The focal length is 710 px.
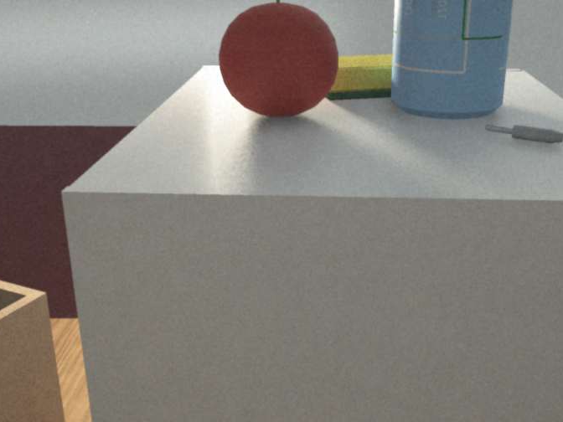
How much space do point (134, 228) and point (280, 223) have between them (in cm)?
7.3

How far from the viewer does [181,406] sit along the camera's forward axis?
394 mm

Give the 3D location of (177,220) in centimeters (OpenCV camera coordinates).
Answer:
(-5.2, 0.5, 35.4)

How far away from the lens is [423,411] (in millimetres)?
382

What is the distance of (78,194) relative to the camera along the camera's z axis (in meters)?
0.354

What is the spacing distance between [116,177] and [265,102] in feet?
0.438

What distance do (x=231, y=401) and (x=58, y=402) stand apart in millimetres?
448

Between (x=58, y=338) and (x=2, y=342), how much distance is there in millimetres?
290

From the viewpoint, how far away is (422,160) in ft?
1.308

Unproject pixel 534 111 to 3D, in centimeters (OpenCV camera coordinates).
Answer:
(18.5, -7.3, 50.9)

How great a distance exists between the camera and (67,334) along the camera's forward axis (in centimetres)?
98.2

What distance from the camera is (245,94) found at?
1.550 feet

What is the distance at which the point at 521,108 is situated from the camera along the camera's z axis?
52.0 centimetres

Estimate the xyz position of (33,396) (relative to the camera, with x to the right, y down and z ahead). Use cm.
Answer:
(-25.5, 19.0, 73.6)

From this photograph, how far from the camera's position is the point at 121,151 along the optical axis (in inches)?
16.63

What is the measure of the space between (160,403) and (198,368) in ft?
0.105

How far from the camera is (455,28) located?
462 millimetres
